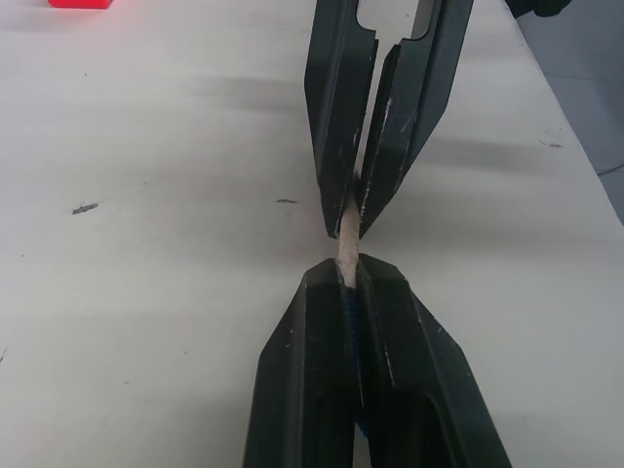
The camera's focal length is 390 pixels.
the surface at (549, 143) distance from lens - 14.3 centimeters
distance between the surface at (277, 201) and the surface at (386, 124) - 4.7 centimeters
camera depth of the surface at (157, 343) - 9.8 centimeters
which nearer the surface at (179, 332) or the surface at (277, 201) - the surface at (179, 332)
Euclidean the surface at (549, 143)–the surface at (325, 66) - 10.3 centimeters
the surface at (386, 124) distance from lens - 8.9 centimeters
